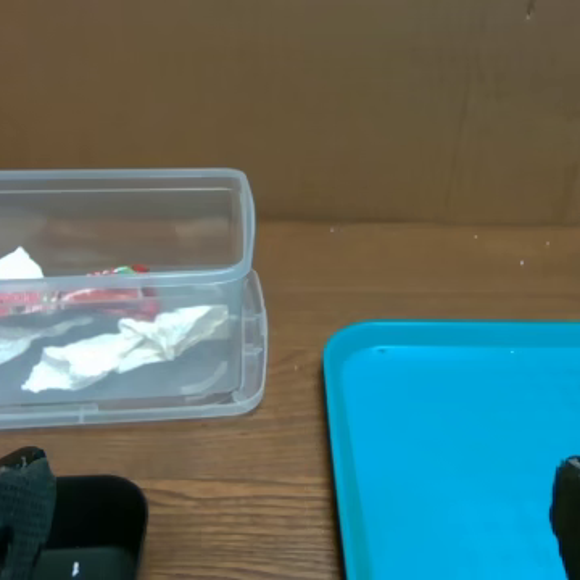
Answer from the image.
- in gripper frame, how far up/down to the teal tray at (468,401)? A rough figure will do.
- Down 15cm
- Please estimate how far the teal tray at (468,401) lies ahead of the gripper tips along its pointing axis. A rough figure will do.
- 21cm
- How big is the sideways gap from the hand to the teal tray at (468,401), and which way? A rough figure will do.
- Right 11cm
